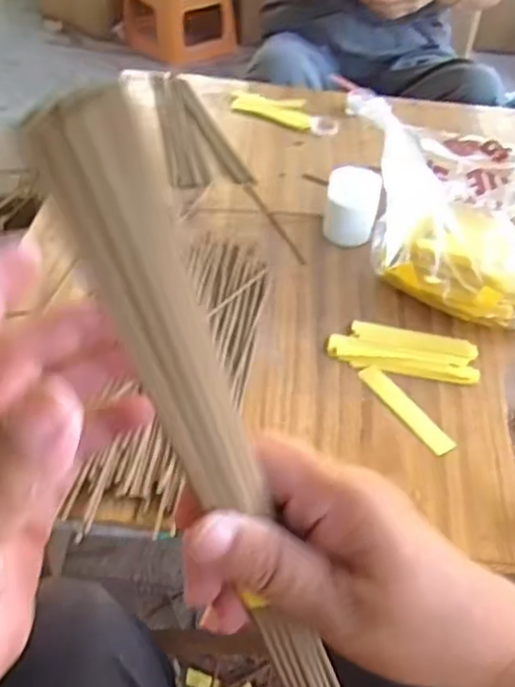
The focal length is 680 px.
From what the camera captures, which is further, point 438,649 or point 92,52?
point 92,52

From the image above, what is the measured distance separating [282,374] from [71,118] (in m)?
0.477

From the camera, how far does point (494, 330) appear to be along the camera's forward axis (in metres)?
0.670

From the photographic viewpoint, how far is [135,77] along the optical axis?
39.95 inches

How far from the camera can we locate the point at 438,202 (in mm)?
672

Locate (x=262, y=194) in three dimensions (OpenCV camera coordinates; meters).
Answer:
(0.006, -0.173, 0.826)

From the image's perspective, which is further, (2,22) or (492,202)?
(2,22)

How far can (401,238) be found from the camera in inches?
27.42

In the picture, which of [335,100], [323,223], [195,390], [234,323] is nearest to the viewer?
[195,390]

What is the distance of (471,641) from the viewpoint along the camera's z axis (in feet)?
0.673

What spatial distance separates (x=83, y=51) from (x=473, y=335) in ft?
6.047

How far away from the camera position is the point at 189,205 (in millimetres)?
800

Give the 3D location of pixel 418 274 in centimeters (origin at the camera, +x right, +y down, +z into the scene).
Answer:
(16.1, -6.8, 68.3)

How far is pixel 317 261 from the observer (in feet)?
2.430

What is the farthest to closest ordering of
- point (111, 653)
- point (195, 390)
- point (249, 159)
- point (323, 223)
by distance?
point (249, 159)
point (323, 223)
point (111, 653)
point (195, 390)

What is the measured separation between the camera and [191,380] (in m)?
0.187

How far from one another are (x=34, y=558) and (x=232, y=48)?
215.9cm

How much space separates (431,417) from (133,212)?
1.554ft

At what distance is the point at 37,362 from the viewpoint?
0.223 m

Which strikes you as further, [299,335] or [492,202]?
[492,202]

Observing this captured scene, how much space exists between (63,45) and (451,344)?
6.209 feet

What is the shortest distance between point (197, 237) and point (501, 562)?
1.483 feet

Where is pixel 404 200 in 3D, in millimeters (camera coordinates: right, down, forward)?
(150, -144, 707)
